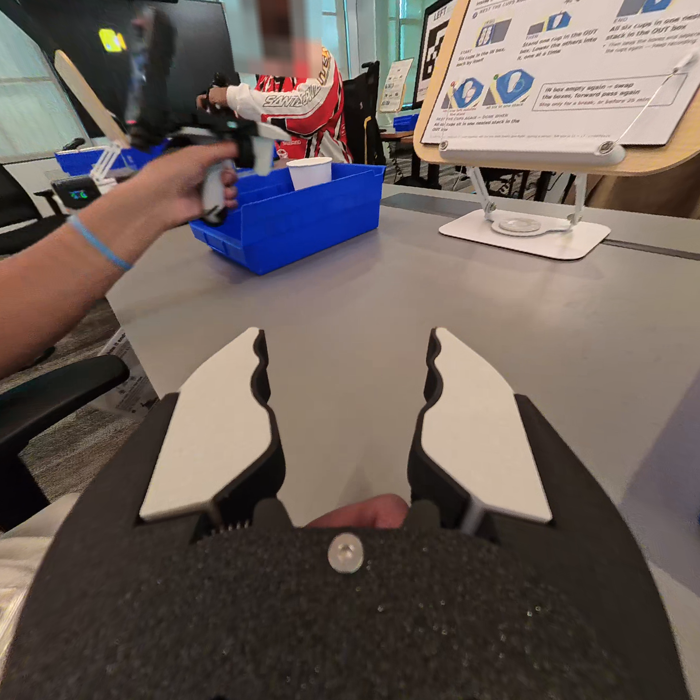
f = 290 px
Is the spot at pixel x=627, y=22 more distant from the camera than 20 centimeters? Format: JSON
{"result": true}

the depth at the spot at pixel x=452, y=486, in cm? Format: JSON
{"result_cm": 6.5}

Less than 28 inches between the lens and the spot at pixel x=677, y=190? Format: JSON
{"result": false}

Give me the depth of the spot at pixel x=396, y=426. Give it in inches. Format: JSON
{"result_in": 8.7}

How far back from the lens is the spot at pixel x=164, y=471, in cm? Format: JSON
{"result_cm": 6.6}

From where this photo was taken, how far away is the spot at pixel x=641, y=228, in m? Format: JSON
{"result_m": 0.463}

